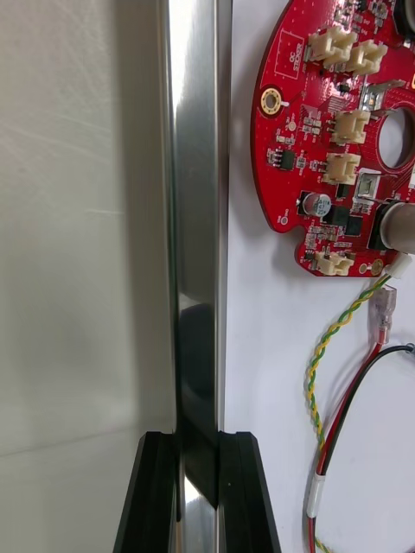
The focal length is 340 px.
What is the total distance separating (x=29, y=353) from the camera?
0.109 m

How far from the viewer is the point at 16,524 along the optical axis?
12.4cm

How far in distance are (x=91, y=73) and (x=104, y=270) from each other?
0.184ft

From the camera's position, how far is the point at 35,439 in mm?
117

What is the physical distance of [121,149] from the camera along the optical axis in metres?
0.100

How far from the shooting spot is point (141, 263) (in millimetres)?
111

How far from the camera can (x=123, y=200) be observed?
0.104 m

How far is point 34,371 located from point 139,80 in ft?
0.312

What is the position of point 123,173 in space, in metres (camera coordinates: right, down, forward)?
(-0.023, -0.031, 0.102)

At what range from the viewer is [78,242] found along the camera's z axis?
104 mm

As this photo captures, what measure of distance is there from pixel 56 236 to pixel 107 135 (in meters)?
0.033

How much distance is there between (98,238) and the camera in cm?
10.5

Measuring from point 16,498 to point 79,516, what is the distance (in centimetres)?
2.6

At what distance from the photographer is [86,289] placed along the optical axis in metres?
0.108

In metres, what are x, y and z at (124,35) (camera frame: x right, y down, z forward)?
(-0.021, -0.066, 0.092)

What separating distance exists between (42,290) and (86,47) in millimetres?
69

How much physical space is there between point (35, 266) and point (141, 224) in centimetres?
3.4

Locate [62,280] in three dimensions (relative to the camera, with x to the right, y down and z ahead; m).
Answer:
(-0.043, 0.001, 0.105)
